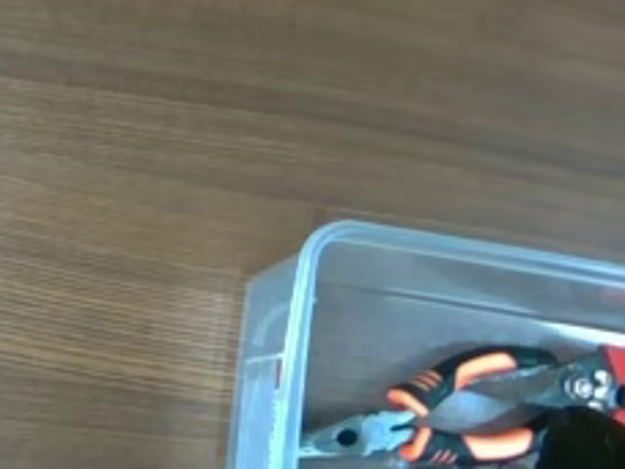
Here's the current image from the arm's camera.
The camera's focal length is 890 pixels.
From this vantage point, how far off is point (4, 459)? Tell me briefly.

The z-distance from the camera to point (4, 459) is 38.5 cm.

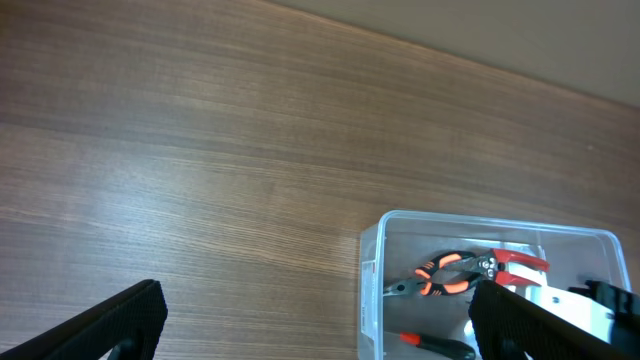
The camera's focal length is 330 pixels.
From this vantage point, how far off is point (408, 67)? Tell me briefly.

The z-distance from the camera to point (408, 67) is 51.7 cm.

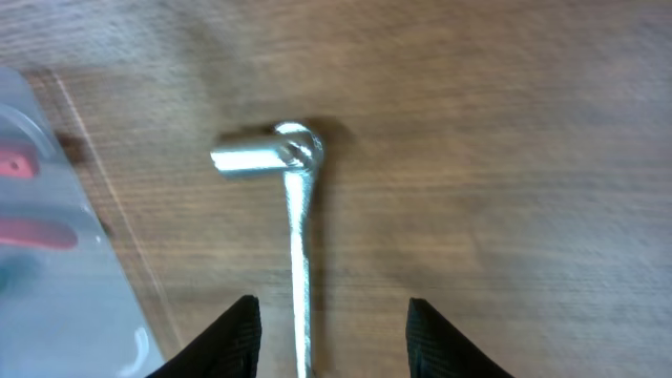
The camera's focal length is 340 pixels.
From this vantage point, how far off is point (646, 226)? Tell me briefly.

The z-distance from the camera to point (646, 226) is 11.0 cm.

